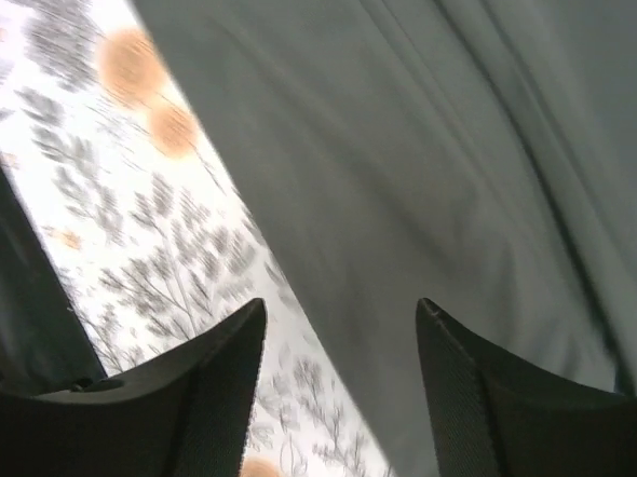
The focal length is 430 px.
1. how much do we shift the wrist sideways to center the fingers on the grey cloth at 392,130
[cm] Answer in a sentence.
Centering the tool tip on the grey cloth at 392,130 calls for a sideways translation of 2.5 centimetres right.
2. How far into the scene is the grey cloth at 392,130, counting from the camera in cm? Answer in a sentence.
As far as I can tell, the grey cloth at 392,130 is 21.1 centimetres from the camera.
